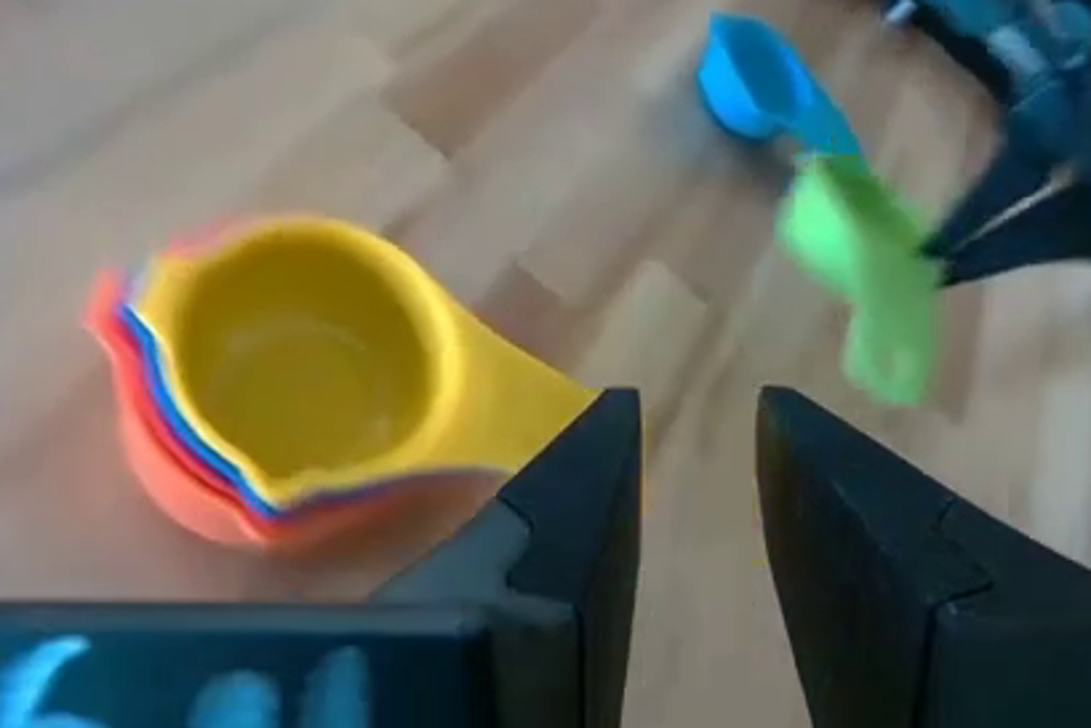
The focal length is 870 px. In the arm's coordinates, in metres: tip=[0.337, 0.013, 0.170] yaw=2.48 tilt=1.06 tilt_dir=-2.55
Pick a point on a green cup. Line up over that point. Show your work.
Green cup: pixel (862, 273)
Going straight down, the gripper lands at: (352, 686)
Offset right in the picture ≈ 0.132 m
Offset up in the picture ≈ 0.130 m
Picture right, in the arm's axes = (cos(yaw), sin(yaw)) = (cos(2.48), sin(2.48)) = (-0.789, 0.614)
Picture up, in the arm's axes = (-sin(yaw), cos(yaw)) = (-0.614, -0.789)
Move = offset right · picture right + offset up · picture up = 0.132 · (-0.789, 0.614) + 0.130 · (-0.614, -0.789) = (-0.184, -0.022) m
Target = tip + move = (0.337, 0.013) + (-0.184, -0.022) = (0.153, -0.009) m
Length of the move = √((-0.184)² + (-0.022)²) = 0.185 m
Already lined up (within 0.02 m)? 0.185 ≥ 0.02, so no
